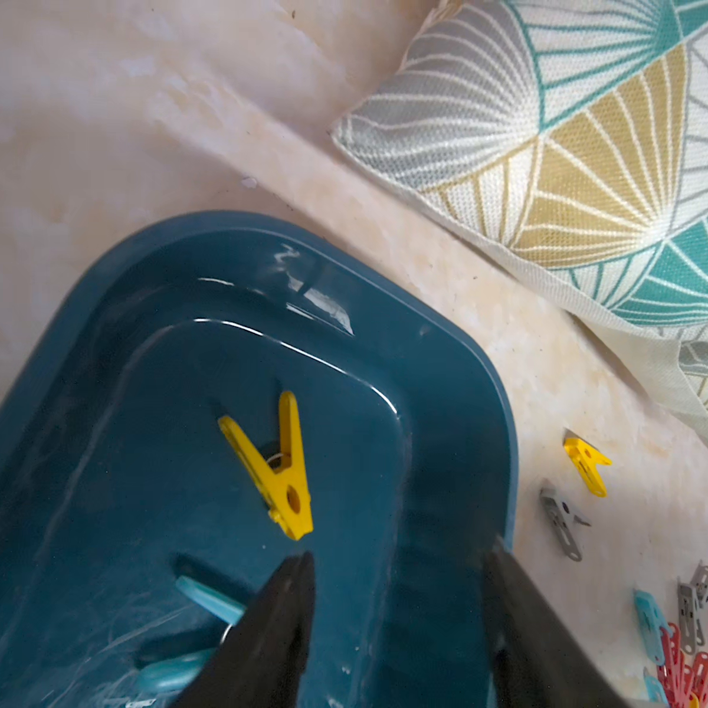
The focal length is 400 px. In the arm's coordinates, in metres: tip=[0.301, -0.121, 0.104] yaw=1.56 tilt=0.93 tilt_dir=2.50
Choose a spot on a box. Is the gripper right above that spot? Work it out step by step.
Box: pixel (504, 428)
Where the gripper would land: (263, 524)
Gap right in the image ~ 0.081 m
Gap up in the image ~ 0.036 m
Image right, in the arm's axes = (cos(yaw), sin(yaw)) = (cos(1.56), sin(1.56)) = (0.011, 1.000)
Image up, in the arm's axes = (-sin(yaw), cos(yaw)) = (-1.000, 0.011)
Move = gap right * image right + gap up * image up = 0.081 * (0.011, 1.000) + 0.036 * (-1.000, 0.011) = (-0.035, 0.081) m
Goal = tip + move = (0.301, -0.121) + (-0.035, 0.081) = (0.266, -0.040) m
Length of the move = sqrt((-0.035)**2 + 0.081**2) = 0.088 m
Lined up (within 0.02 m)? 0.088 >= 0.02, so no
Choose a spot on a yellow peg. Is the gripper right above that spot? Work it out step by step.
Yellow peg: pixel (280, 472)
Where the gripper would land: (263, 524)
Gap right in the image ~ 0.002 m
Gap up in the image ~ 0.020 m
Image right, in the arm's axes = (cos(yaw), sin(yaw)) = (cos(1.56), sin(1.56)) = (0.011, 1.000)
Image up, in the arm's axes = (-sin(yaw), cos(yaw)) = (-1.000, 0.011)
Move = gap right * image right + gap up * image up = 0.002 * (0.011, 1.000) + 0.020 * (-1.000, 0.011) = (-0.020, 0.002) m
Goal = tip + move = (0.301, -0.121) + (-0.020, 0.002) = (0.281, -0.119) m
Length of the move = sqrt((-0.020)**2 + 0.002**2) = 0.02010 m
Lined up (within 0.02 m)? 0.02010 >= 0.02, so no
